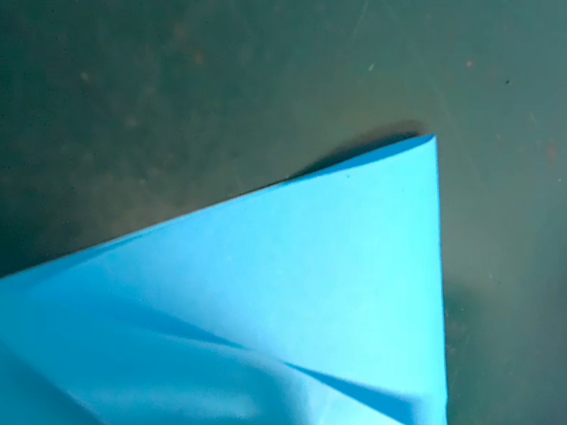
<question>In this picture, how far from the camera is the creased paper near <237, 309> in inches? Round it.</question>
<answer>3</answer>
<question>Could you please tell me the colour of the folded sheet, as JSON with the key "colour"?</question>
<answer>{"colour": "blue"}</answer>
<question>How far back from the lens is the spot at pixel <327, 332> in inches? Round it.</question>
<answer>4</answer>
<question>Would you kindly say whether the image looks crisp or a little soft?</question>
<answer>A little soft</answer>
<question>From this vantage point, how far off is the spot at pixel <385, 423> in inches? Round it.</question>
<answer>5</answer>
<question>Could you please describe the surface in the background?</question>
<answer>It is a dark, greenish-grey surface with a few small specks and marks.</answer>
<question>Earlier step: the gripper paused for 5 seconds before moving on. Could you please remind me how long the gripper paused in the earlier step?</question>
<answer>5 seconds</answer>
